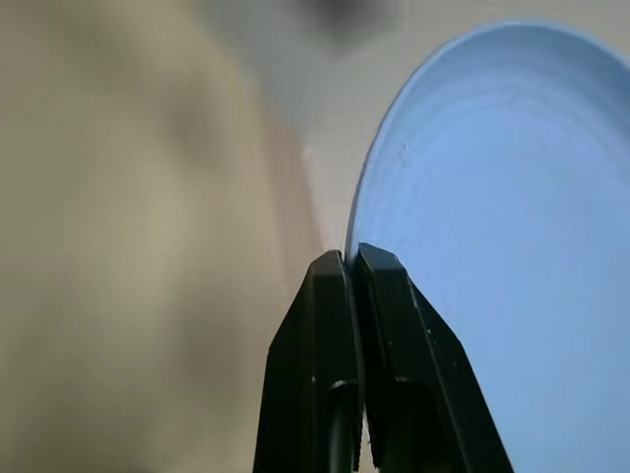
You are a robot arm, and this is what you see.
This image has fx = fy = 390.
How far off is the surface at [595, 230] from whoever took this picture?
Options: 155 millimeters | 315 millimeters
155 millimeters
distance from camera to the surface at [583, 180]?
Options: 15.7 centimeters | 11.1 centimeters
15.7 centimeters
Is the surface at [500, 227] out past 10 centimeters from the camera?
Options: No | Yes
Yes
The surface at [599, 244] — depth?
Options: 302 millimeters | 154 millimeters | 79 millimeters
154 millimeters
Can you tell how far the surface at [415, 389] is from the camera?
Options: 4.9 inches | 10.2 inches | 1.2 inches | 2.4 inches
2.4 inches
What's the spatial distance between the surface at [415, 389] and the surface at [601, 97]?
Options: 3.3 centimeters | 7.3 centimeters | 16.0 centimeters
16.0 centimeters
